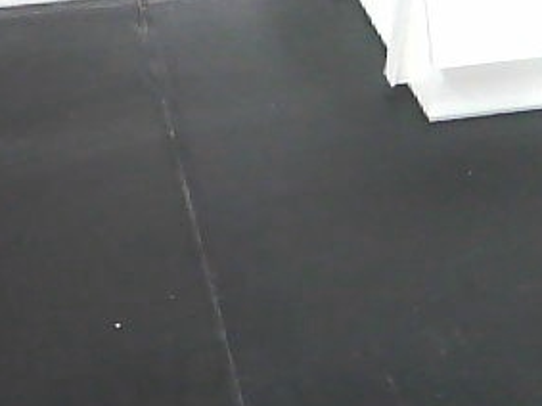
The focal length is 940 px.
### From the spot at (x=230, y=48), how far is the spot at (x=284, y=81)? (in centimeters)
Somewhere around 5.6 cm.

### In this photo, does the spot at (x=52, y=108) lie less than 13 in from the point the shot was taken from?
no

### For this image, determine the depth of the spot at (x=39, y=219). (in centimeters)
Depth: 51.6 cm.

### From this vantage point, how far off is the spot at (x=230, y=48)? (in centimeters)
It's 65.8 cm away.

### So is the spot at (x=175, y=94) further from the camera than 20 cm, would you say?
yes

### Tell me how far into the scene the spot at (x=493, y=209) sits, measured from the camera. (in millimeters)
Around 530 mm.

